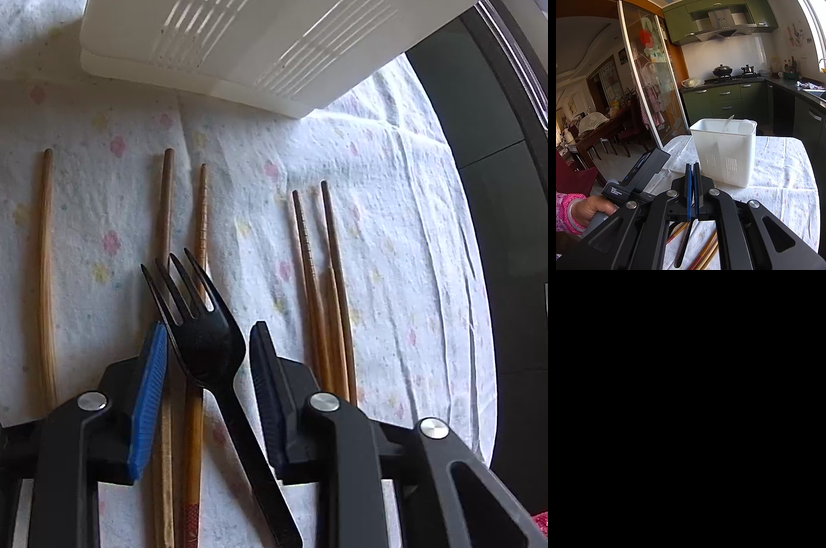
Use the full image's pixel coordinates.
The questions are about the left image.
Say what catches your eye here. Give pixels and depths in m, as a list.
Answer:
- black plastic fork (210, 342): 0.135 m

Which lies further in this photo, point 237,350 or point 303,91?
point 303,91

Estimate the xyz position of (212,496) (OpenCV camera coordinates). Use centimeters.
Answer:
(-2.2, 9.8, 13.7)

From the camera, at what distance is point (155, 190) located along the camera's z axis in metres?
0.14

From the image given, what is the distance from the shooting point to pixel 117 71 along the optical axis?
13.5cm

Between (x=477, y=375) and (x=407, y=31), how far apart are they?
283 millimetres

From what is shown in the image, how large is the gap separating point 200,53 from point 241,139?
0.05 meters

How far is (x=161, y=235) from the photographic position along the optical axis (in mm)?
141

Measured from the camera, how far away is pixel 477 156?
0.55m

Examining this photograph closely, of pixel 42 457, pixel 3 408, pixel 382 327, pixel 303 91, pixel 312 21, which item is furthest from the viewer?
pixel 382 327

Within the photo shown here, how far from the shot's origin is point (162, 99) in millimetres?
153

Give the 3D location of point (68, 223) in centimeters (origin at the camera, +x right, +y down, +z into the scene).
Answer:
(-7.6, -1.8, 12.1)

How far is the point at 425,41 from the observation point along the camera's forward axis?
51.8 cm

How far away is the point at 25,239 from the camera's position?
110 millimetres

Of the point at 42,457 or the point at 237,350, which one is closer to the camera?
the point at 42,457

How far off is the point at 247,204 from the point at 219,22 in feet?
0.28

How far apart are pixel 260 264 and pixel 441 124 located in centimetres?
56.9

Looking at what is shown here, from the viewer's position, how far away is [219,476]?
0.461ft
